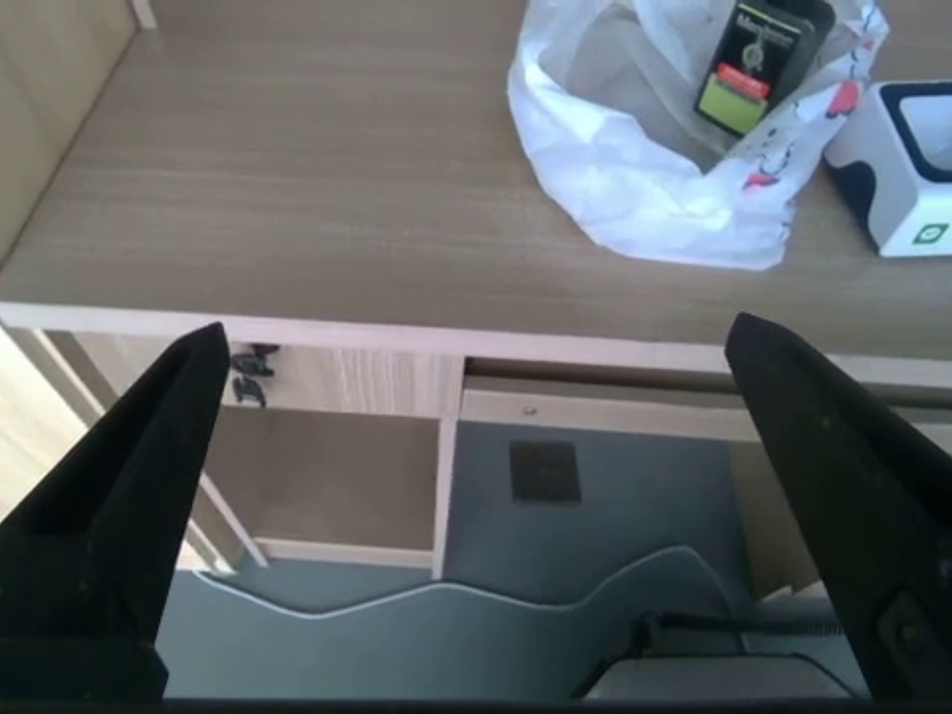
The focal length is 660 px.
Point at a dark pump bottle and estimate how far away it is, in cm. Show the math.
Pixel: (756, 58)
Opposite edges: (722, 36), (803, 80)
Span in pixels = sqrt((803 - 722)**2 + (80 - 36)**2) = 92 px
Real span ~ 6.4 cm
Depth = focal length * real span / span in pixels = 660 * 6.4 / 92 = 45.9 cm
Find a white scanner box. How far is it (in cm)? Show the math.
Pixel: (951, 137)
Opposite edges: (934, 82), (939, 254)
Span in pixels = sqrt((939 - 934)**2 + (254 - 82)**2) = 172 px
Real span ~ 11.9 cm
Depth = focal length * real span / span in pixels = 660 * 11.9 / 172 = 45.7 cm
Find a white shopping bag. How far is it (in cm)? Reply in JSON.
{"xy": [651, 161], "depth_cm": 39.0}
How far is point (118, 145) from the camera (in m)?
0.496
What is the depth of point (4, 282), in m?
0.425
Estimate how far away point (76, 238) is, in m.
0.444
